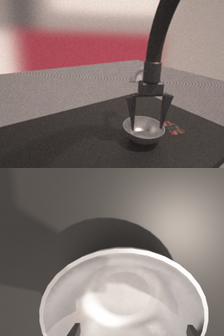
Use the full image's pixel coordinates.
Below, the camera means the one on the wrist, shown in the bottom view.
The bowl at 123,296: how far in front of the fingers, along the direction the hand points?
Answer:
about 36 millimeters
